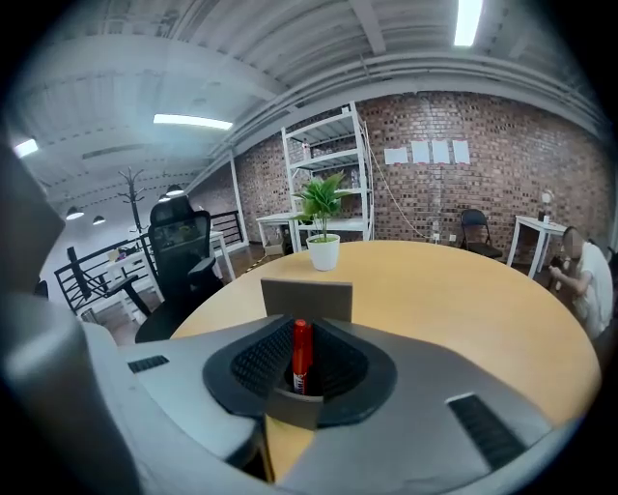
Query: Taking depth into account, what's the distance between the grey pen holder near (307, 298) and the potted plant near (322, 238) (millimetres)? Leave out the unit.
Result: 370
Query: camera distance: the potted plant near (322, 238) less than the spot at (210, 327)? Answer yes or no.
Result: no
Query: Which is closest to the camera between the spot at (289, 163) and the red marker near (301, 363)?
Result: red marker near (301, 363)
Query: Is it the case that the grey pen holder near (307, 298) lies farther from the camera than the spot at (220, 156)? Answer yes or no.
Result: no
